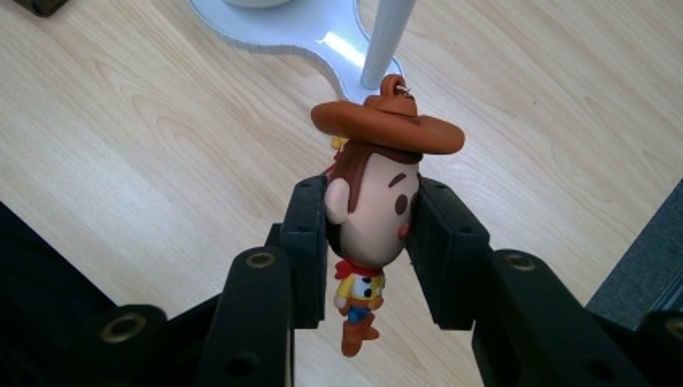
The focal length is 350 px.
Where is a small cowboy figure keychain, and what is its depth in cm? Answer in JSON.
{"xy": [371, 200], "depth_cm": 9.1}
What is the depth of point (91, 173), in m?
0.300
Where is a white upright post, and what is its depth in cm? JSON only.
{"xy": [387, 37], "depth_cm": 22.4}
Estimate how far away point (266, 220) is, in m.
0.306
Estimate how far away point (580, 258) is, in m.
0.322
